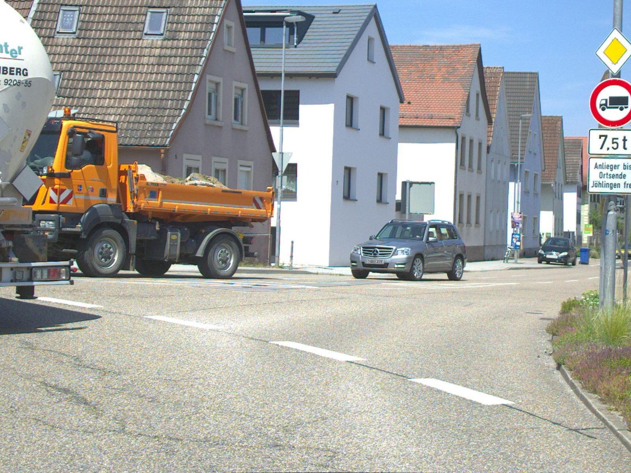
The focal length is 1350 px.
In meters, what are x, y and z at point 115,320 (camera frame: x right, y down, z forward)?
(-2.40, 1.00, 16.24)

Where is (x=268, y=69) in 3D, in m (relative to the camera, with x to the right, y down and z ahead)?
(-1.68, -6.00, 48.77)

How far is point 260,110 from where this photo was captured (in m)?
42.5

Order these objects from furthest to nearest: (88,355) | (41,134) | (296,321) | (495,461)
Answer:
(296,321), (41,134), (88,355), (495,461)

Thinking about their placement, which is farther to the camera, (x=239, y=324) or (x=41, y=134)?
(x=239, y=324)

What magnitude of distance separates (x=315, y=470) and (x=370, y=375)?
4225mm

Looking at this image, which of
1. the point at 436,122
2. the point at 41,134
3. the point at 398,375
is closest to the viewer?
the point at 398,375

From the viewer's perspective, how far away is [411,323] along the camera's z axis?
18.3 metres

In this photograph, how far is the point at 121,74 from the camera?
39227mm

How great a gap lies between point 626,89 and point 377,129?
120 feet

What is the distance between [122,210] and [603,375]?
15500 millimetres

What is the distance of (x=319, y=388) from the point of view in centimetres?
1120

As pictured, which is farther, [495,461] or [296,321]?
[296,321]

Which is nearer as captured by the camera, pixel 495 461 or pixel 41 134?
pixel 495 461

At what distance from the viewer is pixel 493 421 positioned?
31.9 feet

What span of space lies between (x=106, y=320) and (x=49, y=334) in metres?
1.57

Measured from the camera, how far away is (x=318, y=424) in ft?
30.9

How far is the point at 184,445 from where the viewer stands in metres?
8.57

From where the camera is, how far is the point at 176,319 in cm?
1647

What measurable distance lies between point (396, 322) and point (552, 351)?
10.9ft

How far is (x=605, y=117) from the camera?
16.2m

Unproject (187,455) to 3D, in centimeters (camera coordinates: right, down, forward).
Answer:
(-78, 132, 820)

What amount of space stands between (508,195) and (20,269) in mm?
65564
